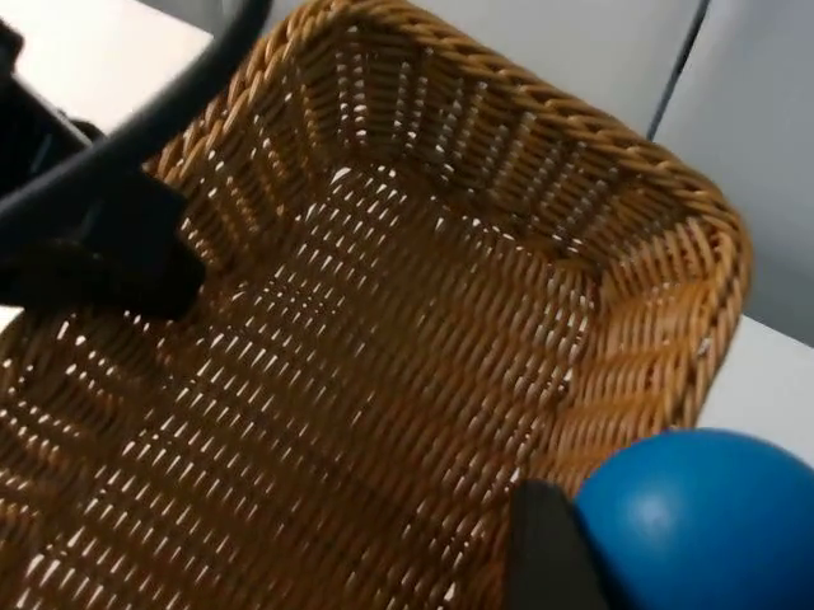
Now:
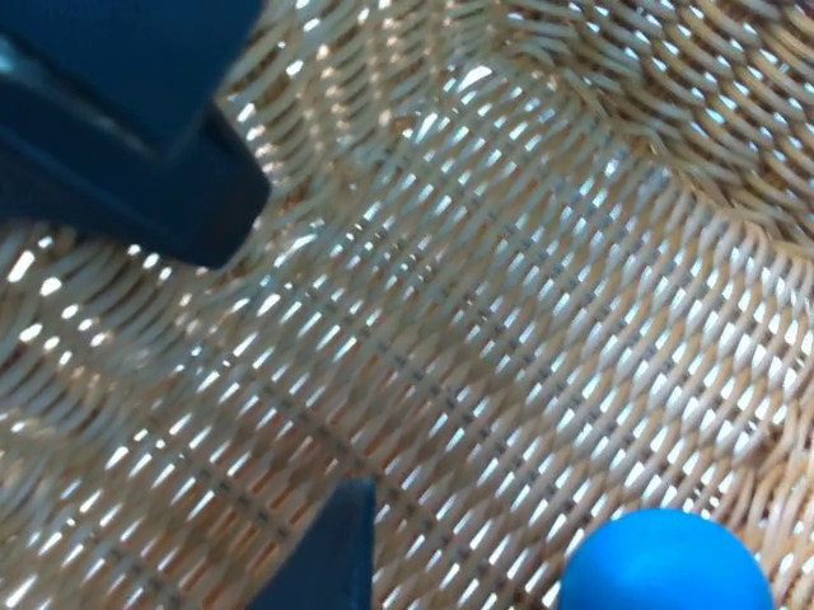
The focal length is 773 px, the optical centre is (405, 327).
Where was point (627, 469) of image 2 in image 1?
[466, 419]
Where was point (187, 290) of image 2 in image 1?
[162, 336]
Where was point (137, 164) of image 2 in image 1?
[120, 263]
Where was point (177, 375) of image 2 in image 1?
[163, 392]
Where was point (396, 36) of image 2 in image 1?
[278, 160]
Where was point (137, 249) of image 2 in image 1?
[128, 313]
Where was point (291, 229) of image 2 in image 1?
[226, 290]
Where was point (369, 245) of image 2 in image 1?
[280, 294]
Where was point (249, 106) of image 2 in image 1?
[186, 219]
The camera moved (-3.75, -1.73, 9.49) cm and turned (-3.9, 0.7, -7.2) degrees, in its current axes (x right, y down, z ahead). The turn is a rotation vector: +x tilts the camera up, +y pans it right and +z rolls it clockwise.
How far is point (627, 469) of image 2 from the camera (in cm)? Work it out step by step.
Match in image 1: (466, 419)
Lens distortion: small
Without the rotation = (466, 419) rotated by (3.9, -0.7, 7.2) degrees = (448, 372)
Disparity in x = 448 - 627 = -179 px
Pixels from centre = 448 - 405 = 43 px
Depth = (focal length · move right - pixels from centre · move ahead) / disparity = (773 · (-3.75) - 43 · 9.49) / (-179) = (-2898.75 - 408.07) / (-179) = -3306.82 / (-179) = 18.5 cm
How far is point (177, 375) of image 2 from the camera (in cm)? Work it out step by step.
Match in image 1: (163, 392)
Lens distortion: small
Without the rotation = (163, 392) rotated by (3.9, -0.7, 7.2) degrees = (150, 308)
Disparity in y = 308 - 375 = -67 px
Pixels from centre = 308 - 327 = -19 px
Depth = (focal length · move down - pixels from centre · move ahead) / disparity = (773 · (-1.73) - (-19) · 9.49) / (-67) = (-1337.29 - (-180.31)) / (-67) = -1156.98 / (-67) = 17.3 cm
